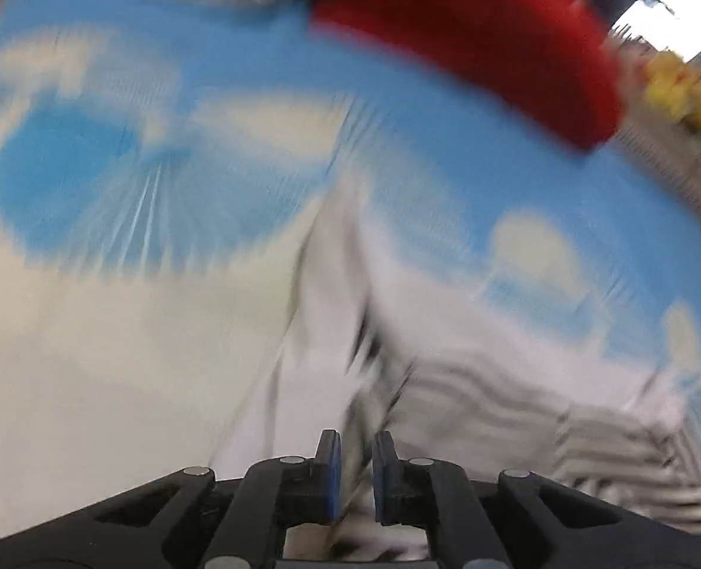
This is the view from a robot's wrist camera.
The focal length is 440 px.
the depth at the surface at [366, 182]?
Depth: 0.369 m.

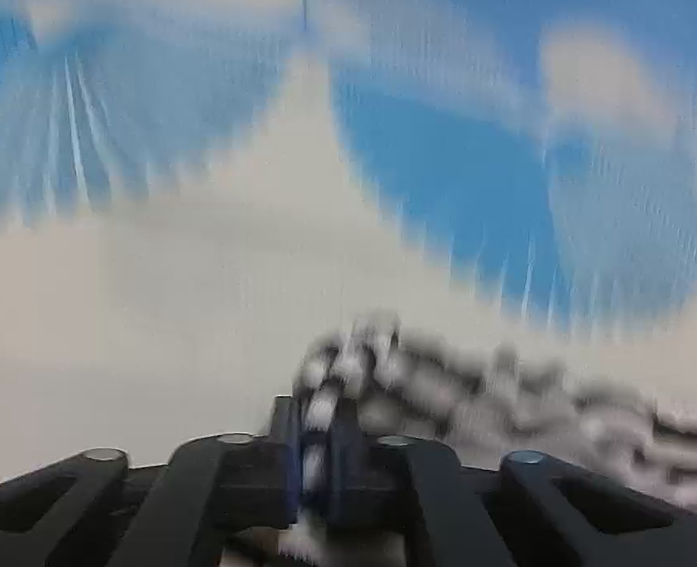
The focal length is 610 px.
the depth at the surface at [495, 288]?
Depth: 0.267 m.

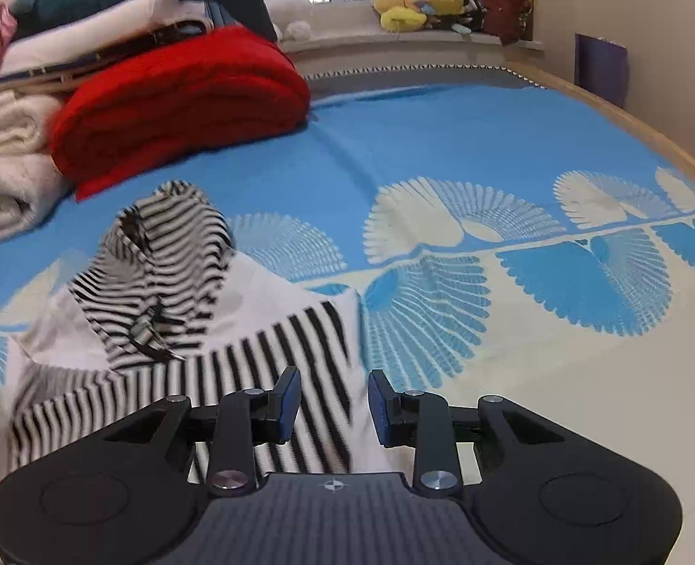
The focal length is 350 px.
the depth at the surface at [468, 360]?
Depth: 0.283 m.

